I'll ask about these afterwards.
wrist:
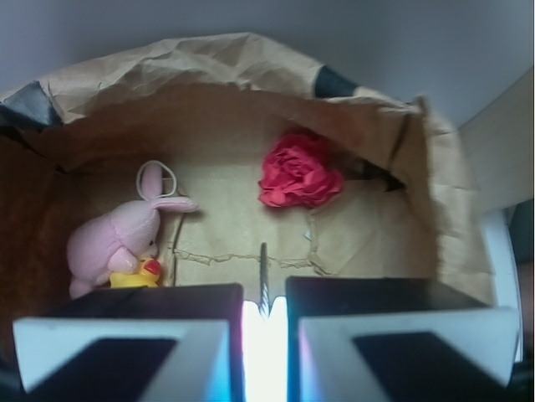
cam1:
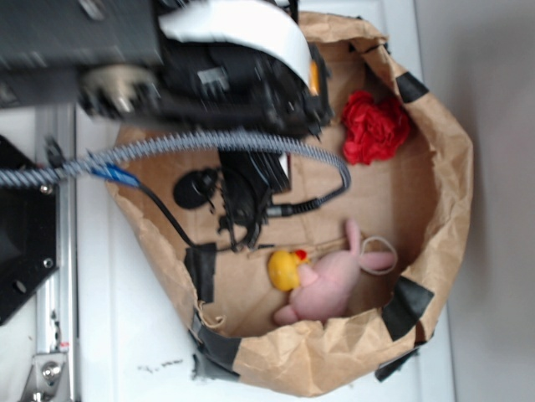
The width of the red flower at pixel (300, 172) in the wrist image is 5.1 cm.
